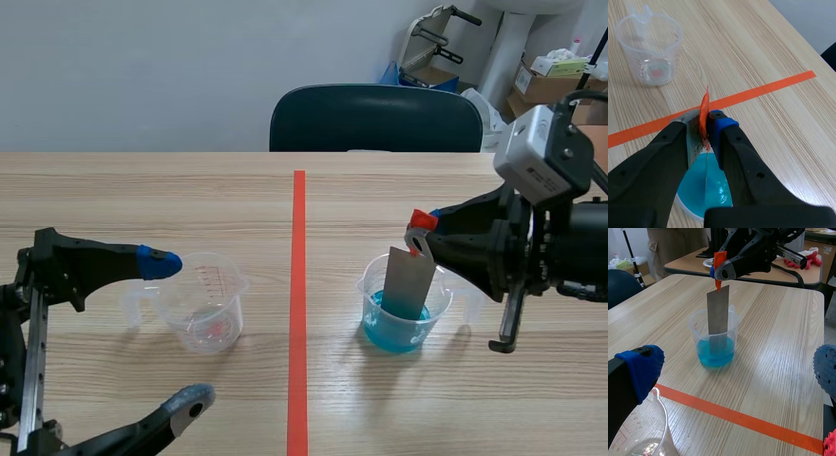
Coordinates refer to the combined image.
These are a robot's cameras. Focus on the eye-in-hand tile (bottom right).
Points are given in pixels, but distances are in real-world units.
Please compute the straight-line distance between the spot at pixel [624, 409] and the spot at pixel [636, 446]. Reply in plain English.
My estimate is 0.213 m.
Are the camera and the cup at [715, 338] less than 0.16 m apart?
Nope
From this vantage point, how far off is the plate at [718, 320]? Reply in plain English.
0.316 m.
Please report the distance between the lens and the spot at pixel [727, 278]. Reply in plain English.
I'd estimate 0.263 m.
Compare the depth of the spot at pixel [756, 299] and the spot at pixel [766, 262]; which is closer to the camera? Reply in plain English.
The spot at pixel [766, 262] is closer to the camera.
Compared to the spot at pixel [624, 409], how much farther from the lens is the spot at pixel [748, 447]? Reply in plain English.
By about 0.164 m.
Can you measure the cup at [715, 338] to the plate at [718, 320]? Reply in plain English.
Around 0.032 m.
